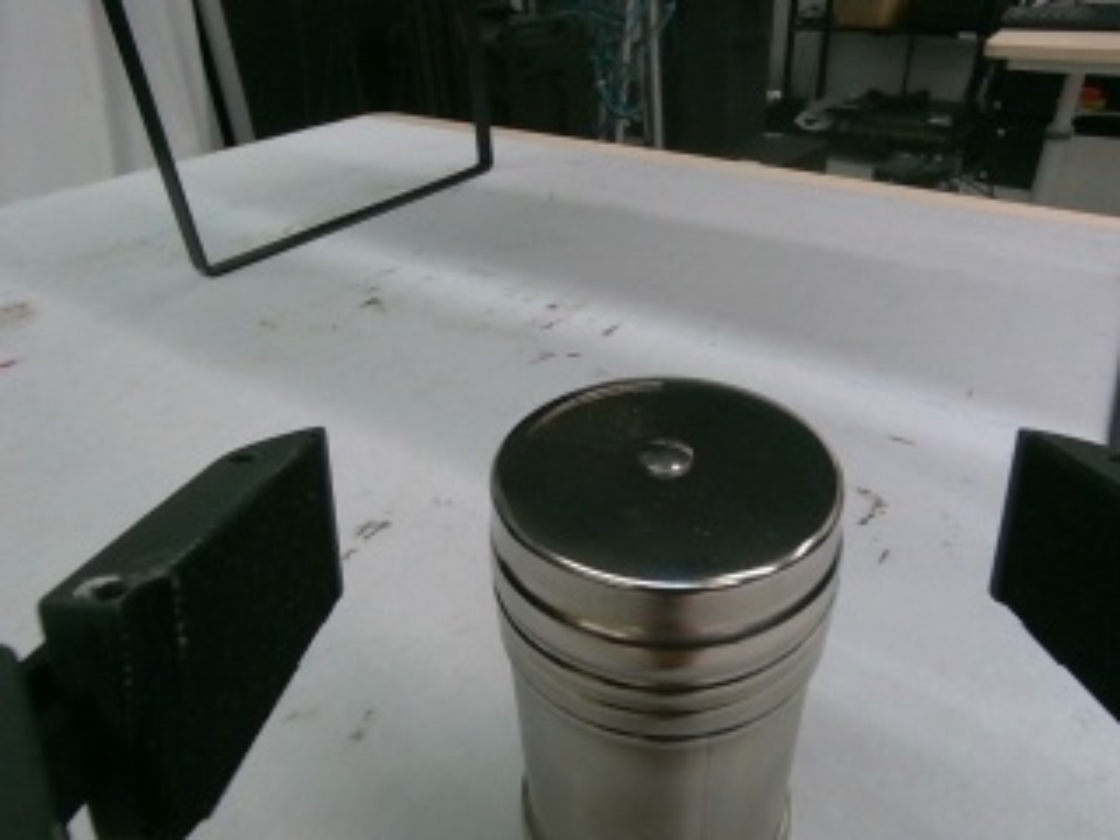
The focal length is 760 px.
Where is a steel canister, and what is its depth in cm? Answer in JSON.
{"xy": [663, 596], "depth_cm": 7.2}
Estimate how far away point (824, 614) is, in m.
0.085
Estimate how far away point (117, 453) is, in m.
0.232
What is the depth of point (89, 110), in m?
1.496
